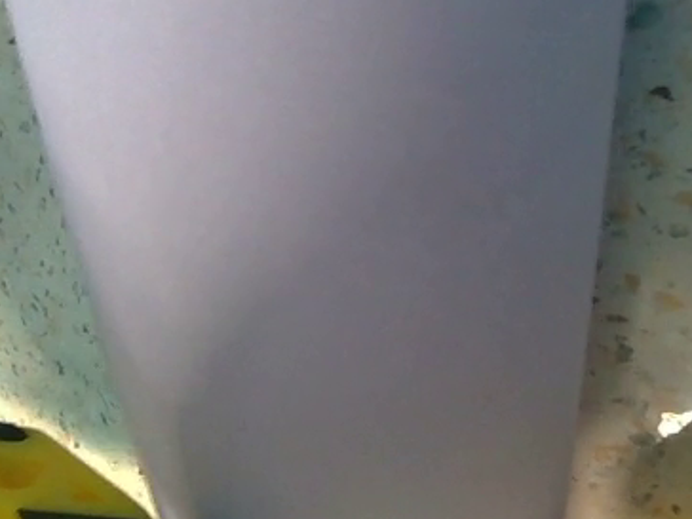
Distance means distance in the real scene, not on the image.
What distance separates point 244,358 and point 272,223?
0.01 m

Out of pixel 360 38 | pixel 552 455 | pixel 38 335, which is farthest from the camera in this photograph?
pixel 38 335

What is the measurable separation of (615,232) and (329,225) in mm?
41

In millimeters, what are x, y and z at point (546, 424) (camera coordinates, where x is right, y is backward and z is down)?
(21, -75, 17)

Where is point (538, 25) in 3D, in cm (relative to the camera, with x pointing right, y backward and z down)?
(1.5, -5.7, -1.8)

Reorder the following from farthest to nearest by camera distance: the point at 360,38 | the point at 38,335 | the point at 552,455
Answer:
the point at 38,335 → the point at 552,455 → the point at 360,38

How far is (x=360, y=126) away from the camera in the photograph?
0.06 meters

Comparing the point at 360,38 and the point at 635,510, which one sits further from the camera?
the point at 635,510

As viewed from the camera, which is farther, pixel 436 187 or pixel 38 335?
pixel 38 335

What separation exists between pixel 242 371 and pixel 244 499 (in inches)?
0.66

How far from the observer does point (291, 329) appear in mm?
66

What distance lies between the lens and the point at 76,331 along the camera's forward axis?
6.77 inches

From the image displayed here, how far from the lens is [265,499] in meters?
0.08

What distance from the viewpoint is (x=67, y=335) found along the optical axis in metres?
0.17

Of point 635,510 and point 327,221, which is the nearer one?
point 327,221

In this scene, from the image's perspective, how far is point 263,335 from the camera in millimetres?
68

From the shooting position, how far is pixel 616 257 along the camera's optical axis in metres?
0.09

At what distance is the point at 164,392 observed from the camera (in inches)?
3.08

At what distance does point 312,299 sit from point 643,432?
5.1 centimetres

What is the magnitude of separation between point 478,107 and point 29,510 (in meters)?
0.10

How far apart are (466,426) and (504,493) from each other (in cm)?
1.1

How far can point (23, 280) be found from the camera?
18.1 centimetres

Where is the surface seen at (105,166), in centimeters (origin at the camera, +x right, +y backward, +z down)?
(-2.2, -6.9, -0.8)
